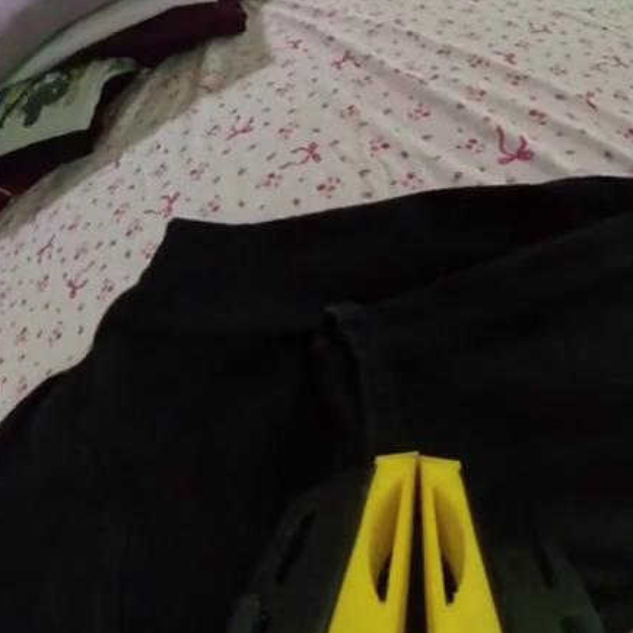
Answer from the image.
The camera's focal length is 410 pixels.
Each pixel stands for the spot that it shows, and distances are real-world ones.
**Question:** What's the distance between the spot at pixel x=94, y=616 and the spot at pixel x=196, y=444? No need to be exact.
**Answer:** approx. 5 inches

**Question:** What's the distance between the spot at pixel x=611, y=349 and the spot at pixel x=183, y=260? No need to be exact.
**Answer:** approx. 10 inches

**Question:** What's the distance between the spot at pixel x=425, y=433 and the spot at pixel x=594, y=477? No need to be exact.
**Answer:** approx. 3 inches

